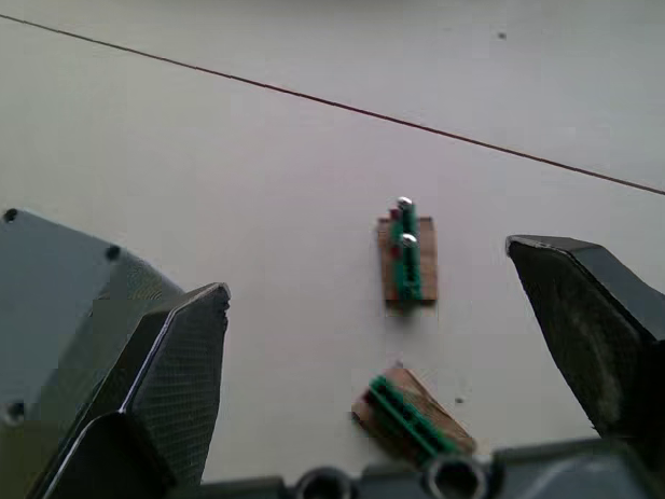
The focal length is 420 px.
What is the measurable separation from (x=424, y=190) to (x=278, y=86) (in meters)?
0.12

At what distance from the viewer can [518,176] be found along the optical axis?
0.727ft

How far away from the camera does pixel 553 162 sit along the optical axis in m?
0.23

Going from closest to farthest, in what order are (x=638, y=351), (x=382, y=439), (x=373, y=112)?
(x=638, y=351) → (x=382, y=439) → (x=373, y=112)

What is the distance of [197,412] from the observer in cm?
7.8

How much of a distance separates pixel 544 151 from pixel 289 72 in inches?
6.31

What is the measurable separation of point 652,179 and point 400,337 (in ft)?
0.52

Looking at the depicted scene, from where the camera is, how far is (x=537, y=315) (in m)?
0.09

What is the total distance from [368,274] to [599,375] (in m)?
0.14

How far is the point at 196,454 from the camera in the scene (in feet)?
0.24

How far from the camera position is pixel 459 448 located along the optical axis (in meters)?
0.17

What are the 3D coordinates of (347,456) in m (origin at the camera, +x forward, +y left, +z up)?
(0.168, -0.006, -0.082)

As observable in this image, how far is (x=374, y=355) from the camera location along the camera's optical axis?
0.19 meters

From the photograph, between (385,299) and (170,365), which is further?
(385,299)

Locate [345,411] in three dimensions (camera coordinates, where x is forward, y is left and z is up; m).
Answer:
(0.176, -0.005, -0.067)

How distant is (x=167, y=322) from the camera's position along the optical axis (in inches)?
2.93

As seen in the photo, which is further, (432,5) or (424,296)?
(432,5)

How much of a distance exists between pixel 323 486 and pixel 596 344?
0.05 m

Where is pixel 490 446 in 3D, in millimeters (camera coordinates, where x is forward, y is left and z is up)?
(166, -63, -78)

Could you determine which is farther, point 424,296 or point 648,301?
point 424,296

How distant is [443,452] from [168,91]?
10.13 inches

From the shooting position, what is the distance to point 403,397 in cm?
17.7

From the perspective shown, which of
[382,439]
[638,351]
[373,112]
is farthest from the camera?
[373,112]
